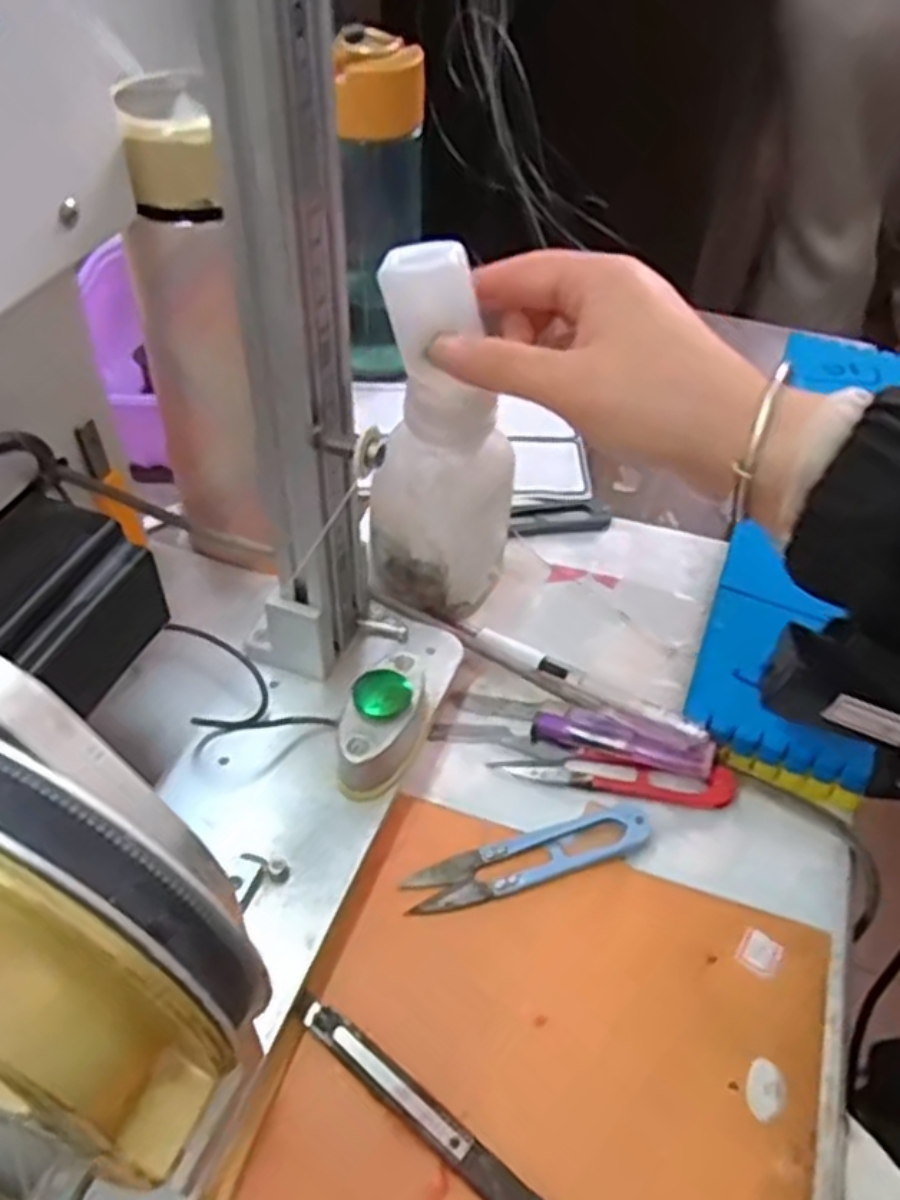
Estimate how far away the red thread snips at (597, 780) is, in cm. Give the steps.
Endpoints: (490, 766), (737, 789)
Real span ≈ 10.7 cm
Span in the image = sqrt((737 - 490)^2 + (789 - 766)^2) = 248 px
Focal length ≈ 930 px
Depth = focal length * real span / span in the image = 930 * 10.7 / 248 = 40.1 cm
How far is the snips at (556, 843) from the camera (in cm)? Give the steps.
Endpoints: (407, 912), (651, 830)
Real span ≈ 10.2 cm
Span in the image = sqrt((651 - 407)^2 + (912 - 830)^2) = 257 px
Depth = focal length * real span / span in the image = 930 * 10.2 / 257 = 36.9 cm
